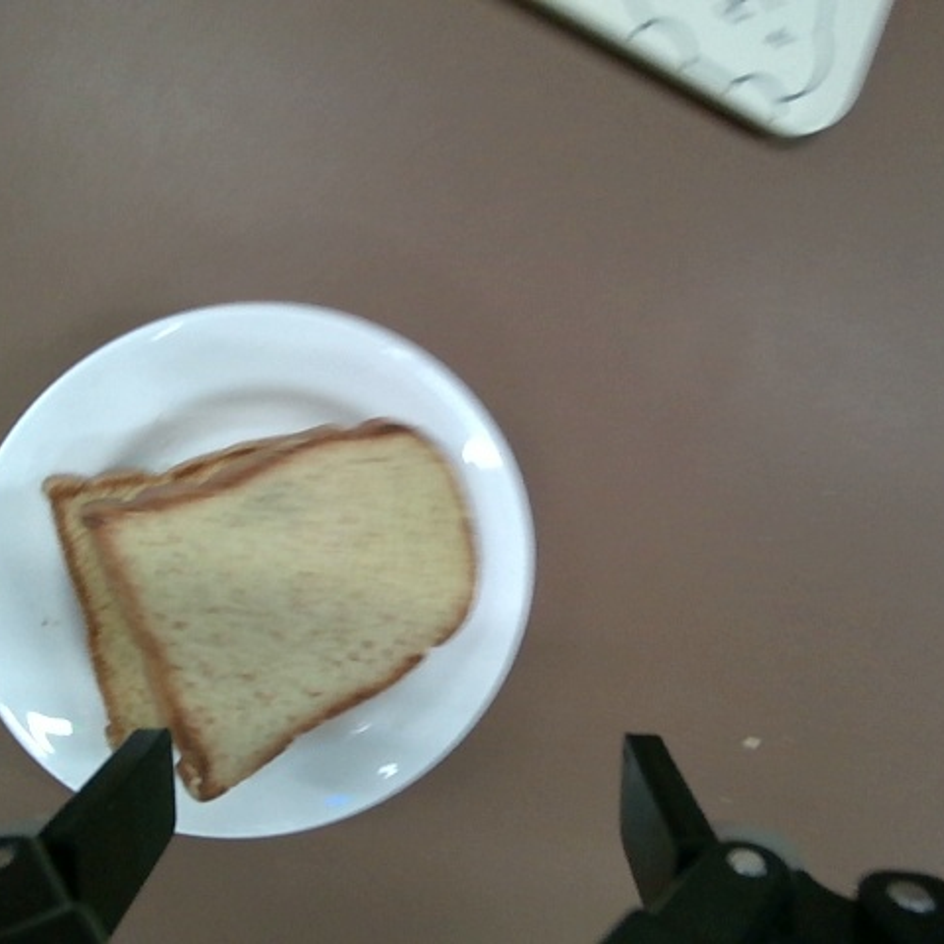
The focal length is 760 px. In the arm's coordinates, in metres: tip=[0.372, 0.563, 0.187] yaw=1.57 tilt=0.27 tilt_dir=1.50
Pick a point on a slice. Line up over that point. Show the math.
Slice: pixel (294, 590)
Going straight down, the gripper lands at: (328, 585)
Offset right in the picture ~ -0.013 m
Offset up in the picture ~ 0.000 m
Picture right, in the arm's axes = (cos(yaw), sin(yaw)) = (cos(1.57), sin(1.57)) = (0.001, 1.000)
Picture up, in the arm's axes = (-sin(yaw), cos(yaw)) = (-1.000, 0.001)
Move = offset right * picture right + offset up * picture up = -0.013 * (0.001, 1.000) + 0.000 * (-1.000, 0.001) = (0.000, -0.013) m
Target = tip + move = (0.372, 0.563) + (0.000, -0.013) = (0.372, 0.550) m
Length of the move = sqrt(0.000**2 + (-0.013)**2) = 0.013 m
Already lined up (within 0.02 m)? 0.013 < 0.02, so yes
